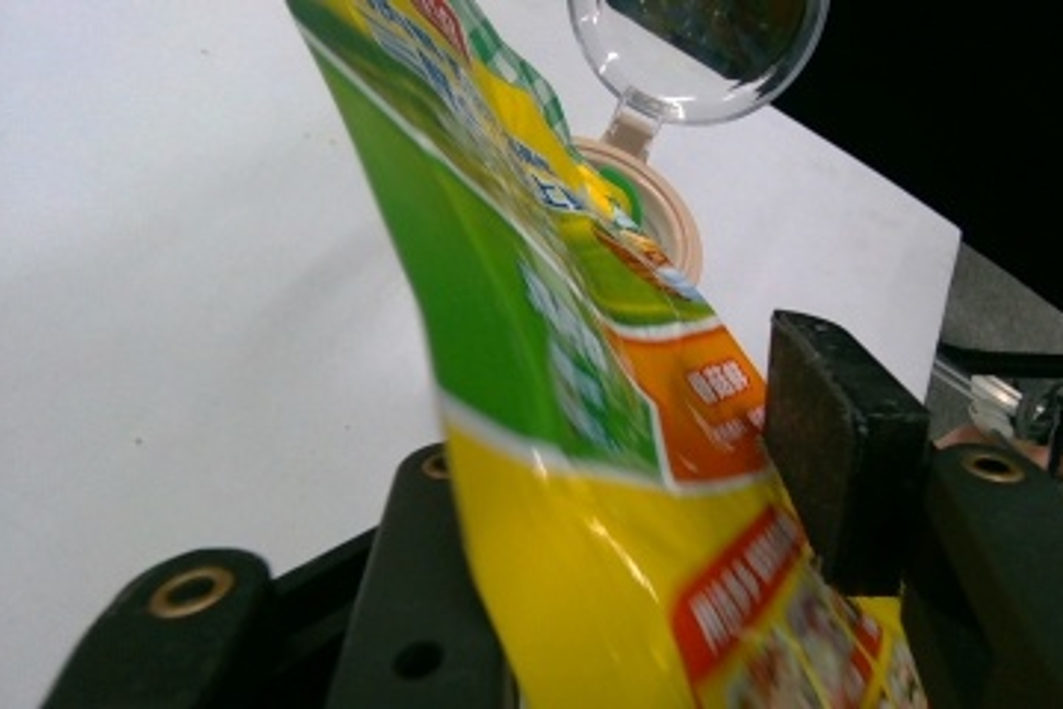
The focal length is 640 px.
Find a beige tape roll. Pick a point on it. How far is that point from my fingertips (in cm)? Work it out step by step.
Where the fingertips would meet: pixel (671, 366), depth ≈ 11.2 cm
Beige tape roll: pixel (668, 217), depth ≈ 22.5 cm
Forward = object depth - fingertip depth = 22.5 - 11.2 = 11.3 cm
Right of the fingertips ≈ 0.9 cm
Down from the fingertips ≈ -5.0 cm
Straight-line distance = √(forward² + right² + down²) = √(11.3² + 0.9² + (-5.0)²) = 12.4 cm
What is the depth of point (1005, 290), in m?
1.54
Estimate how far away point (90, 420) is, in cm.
21.6
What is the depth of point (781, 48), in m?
0.20
